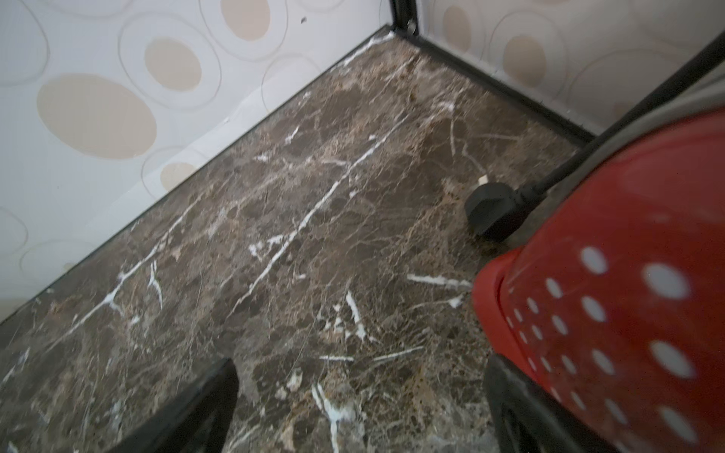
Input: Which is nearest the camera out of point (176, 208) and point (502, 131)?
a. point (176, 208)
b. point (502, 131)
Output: b.
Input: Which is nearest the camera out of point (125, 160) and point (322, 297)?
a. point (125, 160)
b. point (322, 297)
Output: b.
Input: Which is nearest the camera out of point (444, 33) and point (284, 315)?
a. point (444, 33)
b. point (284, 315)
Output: b.
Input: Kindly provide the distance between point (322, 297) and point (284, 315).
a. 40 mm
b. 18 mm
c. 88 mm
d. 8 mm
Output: a.
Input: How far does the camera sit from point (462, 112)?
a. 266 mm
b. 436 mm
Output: a.
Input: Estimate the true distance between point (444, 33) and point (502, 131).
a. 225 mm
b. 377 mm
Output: a.
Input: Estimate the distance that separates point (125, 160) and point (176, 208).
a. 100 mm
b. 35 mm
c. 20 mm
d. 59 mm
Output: a.
